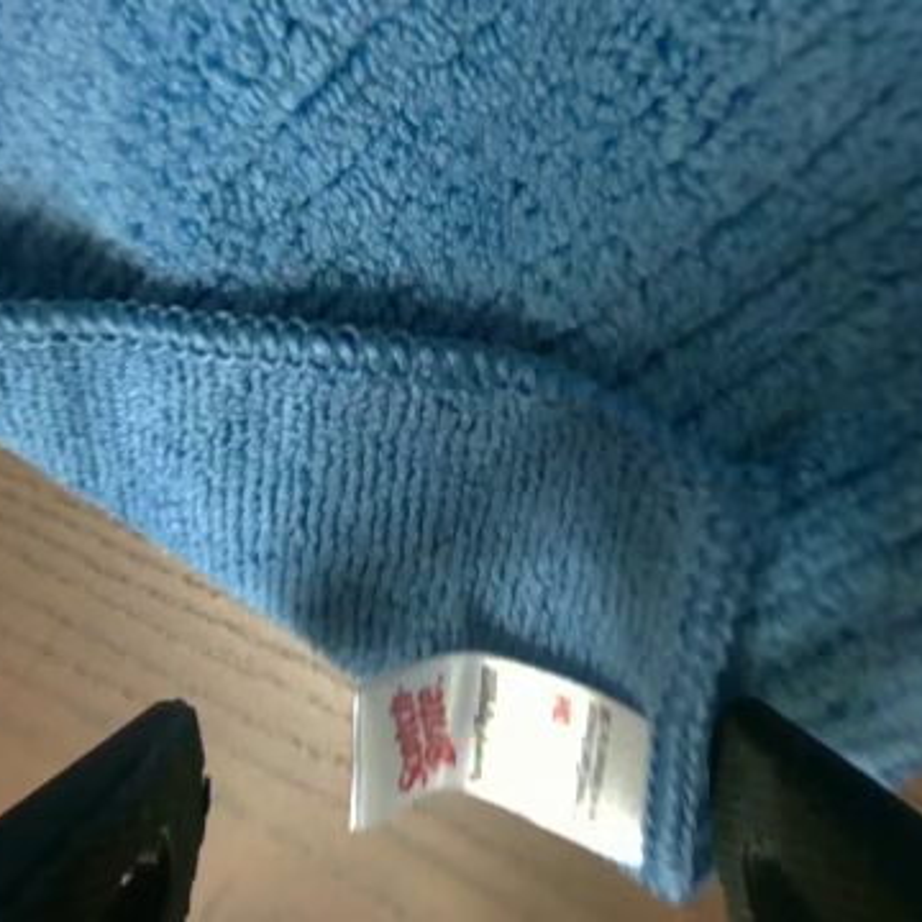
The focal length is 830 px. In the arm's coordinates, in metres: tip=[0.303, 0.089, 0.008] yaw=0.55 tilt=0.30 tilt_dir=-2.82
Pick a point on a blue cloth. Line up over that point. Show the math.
Blue cloth: at (654, 344)
Where the gripper would land: (465, 714)
Gap right in the image ≈ 0.019 m
Gap up in the image ≈ 0.046 m
Image right, in the arm's axes = (cos(yaw), sin(yaw)) = (cos(0.55), sin(0.55)) = (0.853, 0.523)
Image up, in the arm's axes = (-sin(yaw), cos(yaw)) = (-0.523, 0.853)
Move = gap right * image right + gap up * image up = 0.019 * (0.853, 0.523) + 0.046 * (-0.523, 0.853) = (-0.008, 0.049) m
Goal = tip + move = (0.303, 0.089) + (-0.008, 0.049) = (0.295, 0.138) m
Distance to move = sqrt((-0.008)^2 + 0.049^2) = 0.050 m
Lined up to begin with (within 0.02 m)? 0.050 >= 0.02, so no
